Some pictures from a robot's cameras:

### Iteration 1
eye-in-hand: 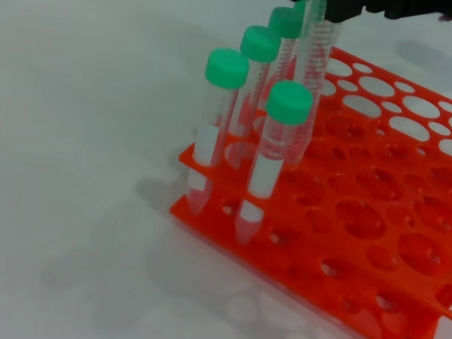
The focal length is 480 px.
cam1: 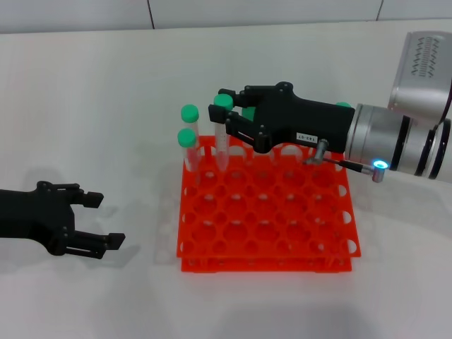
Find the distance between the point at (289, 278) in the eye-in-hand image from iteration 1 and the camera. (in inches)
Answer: 11.2 in.

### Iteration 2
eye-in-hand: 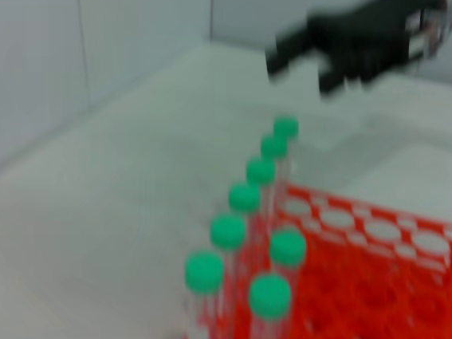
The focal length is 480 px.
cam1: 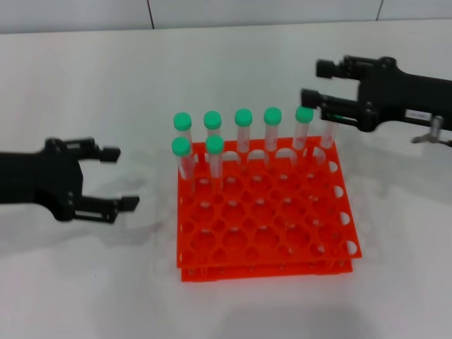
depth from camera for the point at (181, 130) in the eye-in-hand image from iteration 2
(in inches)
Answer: 23.6 in.
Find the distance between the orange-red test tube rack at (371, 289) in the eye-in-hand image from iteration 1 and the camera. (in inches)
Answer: 11.3 in.
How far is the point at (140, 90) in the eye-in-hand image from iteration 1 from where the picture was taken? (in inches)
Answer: 15.6 in.
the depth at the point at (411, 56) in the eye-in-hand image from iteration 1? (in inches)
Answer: 21.7 in.
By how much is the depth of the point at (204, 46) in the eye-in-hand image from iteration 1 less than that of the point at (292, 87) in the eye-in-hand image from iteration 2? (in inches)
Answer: 10.7 in.
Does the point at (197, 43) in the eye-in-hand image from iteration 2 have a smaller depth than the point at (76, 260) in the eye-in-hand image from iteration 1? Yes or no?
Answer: No.
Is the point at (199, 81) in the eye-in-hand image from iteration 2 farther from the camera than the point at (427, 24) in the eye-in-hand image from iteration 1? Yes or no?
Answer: Yes.
